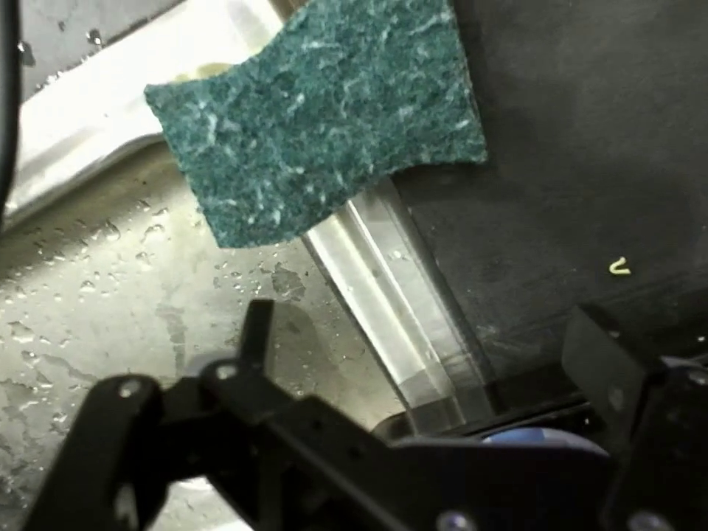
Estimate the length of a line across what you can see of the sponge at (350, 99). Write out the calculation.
Actual size ≈ 10.7 cm
Endpoints: (178, 168), (465, 54)
Size in the image = √((465 - 178)² + (168 - 54)²) = 309 px
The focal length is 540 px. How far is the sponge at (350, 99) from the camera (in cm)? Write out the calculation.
Distance from the camera = focal length · actual size / size in the image = 540 · 10.7 / 309 = 18.7 cm
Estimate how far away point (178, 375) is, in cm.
46.7
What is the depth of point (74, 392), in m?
0.487
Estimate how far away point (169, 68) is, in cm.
21.7
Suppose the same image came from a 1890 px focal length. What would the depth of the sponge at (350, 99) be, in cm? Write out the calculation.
Distance from the camera = focal length · actual size / size in the image = 1890 · 10.7 / 309 = 65.4 cm
